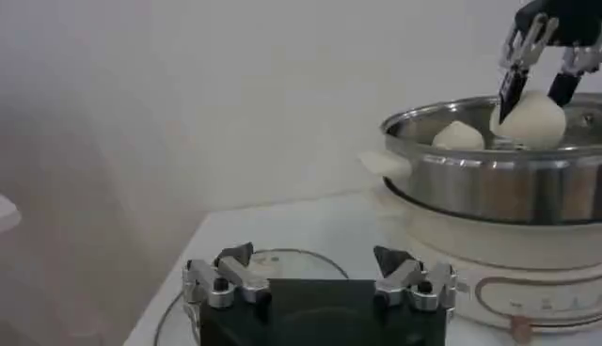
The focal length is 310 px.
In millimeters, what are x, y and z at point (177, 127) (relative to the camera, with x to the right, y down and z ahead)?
(-287, -108, 729)

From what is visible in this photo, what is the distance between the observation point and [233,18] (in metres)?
0.636

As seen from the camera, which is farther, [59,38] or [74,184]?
[74,184]

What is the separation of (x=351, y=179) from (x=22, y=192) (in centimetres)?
86.8

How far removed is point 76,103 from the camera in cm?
72.2

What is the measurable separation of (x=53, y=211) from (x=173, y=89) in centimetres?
50.4

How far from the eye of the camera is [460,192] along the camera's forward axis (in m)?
0.306

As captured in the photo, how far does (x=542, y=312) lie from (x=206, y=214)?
696 mm

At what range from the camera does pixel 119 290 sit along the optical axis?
930mm

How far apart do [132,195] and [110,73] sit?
0.991ft

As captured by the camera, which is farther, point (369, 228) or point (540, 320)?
point (369, 228)

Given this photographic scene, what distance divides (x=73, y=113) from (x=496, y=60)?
948 mm

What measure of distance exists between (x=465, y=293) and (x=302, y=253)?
0.902 feet

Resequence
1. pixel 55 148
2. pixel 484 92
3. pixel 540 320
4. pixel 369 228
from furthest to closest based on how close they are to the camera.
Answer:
pixel 55 148 → pixel 484 92 → pixel 369 228 → pixel 540 320

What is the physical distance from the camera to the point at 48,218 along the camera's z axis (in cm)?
85.0

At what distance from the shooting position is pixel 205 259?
601mm

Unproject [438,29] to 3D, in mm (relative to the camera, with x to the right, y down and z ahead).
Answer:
(279, -287, 616)

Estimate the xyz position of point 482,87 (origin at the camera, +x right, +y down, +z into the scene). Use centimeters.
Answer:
(38.6, -18.0, 65.1)

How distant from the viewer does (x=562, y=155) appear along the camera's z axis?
0.852ft

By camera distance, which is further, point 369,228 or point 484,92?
point 484,92

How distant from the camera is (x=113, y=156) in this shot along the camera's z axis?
0.766 metres

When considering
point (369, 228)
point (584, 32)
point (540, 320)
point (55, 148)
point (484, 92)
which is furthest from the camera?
point (55, 148)

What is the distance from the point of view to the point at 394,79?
25.89 inches
